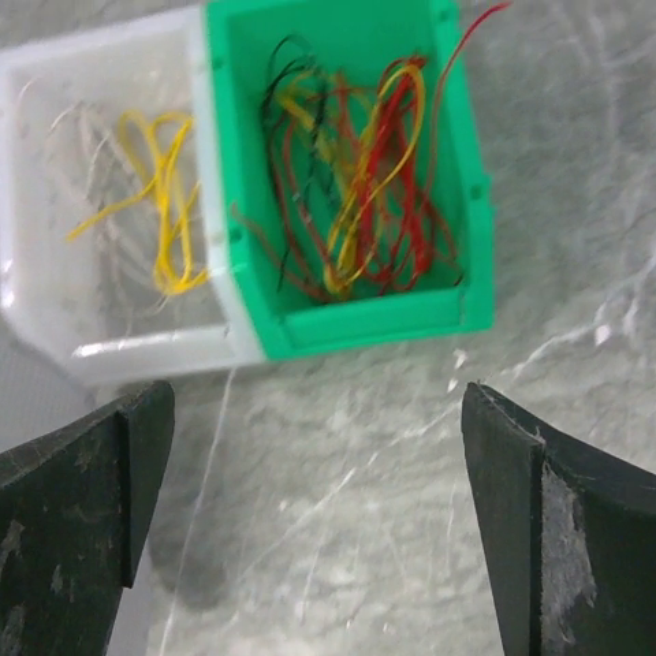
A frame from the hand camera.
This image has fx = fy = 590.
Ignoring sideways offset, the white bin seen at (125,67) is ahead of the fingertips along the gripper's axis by 9.3 in.
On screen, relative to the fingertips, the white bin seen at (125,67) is higher.
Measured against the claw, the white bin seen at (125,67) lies left.
